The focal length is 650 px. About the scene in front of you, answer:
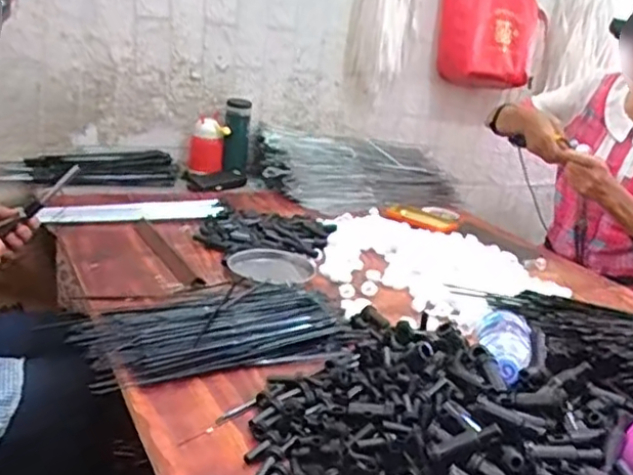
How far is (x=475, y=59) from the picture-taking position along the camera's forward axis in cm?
160.2

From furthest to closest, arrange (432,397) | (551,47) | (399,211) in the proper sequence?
(551,47) → (399,211) → (432,397)

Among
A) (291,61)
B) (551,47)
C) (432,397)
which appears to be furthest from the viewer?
(551,47)

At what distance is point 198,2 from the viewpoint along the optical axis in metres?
1.353

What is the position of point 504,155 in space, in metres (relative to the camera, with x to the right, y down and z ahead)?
(0.555, -0.244, 1.910)

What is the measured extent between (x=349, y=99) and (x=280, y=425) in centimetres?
110.7

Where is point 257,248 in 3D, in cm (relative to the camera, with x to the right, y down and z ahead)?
(-9.7, 1.8, 106.5)

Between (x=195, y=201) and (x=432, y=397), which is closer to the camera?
(x=432, y=397)

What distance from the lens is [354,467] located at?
1.863ft

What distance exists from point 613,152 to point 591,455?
3.234 feet

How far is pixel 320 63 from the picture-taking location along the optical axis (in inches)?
61.42

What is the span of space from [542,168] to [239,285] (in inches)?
52.38

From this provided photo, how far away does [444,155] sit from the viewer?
1.854 m

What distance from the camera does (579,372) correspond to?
691mm

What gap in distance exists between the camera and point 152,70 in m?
1.402

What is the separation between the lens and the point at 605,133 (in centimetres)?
140.6

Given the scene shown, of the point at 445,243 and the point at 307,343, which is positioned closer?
the point at 307,343

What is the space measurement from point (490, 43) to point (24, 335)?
1230mm

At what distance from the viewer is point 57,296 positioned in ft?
4.396

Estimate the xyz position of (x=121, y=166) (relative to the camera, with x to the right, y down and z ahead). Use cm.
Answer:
(-43.2, -15.8, 143.3)

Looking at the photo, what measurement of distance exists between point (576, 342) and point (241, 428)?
41.3 cm

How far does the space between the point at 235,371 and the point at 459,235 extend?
631 millimetres

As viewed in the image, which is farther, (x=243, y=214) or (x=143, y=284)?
(x=243, y=214)
